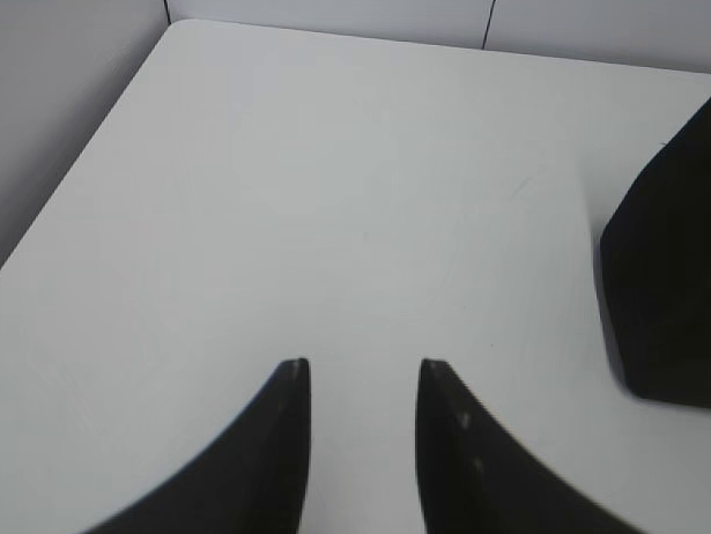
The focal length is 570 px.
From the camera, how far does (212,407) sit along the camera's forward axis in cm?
37.9

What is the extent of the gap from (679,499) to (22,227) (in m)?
0.549

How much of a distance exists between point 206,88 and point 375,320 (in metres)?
0.348

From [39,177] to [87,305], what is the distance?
0.569 ft

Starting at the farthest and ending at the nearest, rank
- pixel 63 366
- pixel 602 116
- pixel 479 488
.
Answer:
pixel 602 116 → pixel 63 366 → pixel 479 488

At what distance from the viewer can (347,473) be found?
35.6 cm

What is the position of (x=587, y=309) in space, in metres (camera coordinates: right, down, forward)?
(0.181, 0.033, 0.448)

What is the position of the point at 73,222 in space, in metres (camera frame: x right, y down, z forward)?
(-0.236, -0.037, 0.478)

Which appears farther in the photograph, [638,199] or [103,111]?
[103,111]

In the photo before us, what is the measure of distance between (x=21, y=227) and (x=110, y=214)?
9.1 cm

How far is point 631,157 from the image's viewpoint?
574 millimetres

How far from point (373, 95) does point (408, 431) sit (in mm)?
389

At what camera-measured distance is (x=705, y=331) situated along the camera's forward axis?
35.6 cm

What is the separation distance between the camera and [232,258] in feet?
1.515

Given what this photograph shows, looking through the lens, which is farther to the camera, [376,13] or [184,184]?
[376,13]

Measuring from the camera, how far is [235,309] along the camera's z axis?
431 mm

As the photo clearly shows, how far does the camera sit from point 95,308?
1.392 feet

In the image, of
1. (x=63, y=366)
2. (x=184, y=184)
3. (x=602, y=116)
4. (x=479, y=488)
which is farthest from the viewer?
(x=602, y=116)

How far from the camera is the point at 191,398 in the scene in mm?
382

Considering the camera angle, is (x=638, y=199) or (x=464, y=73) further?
(x=464, y=73)

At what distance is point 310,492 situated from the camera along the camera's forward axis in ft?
1.139

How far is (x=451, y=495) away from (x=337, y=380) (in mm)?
312

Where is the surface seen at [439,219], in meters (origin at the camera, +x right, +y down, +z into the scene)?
(0.075, -0.043, 0.505)
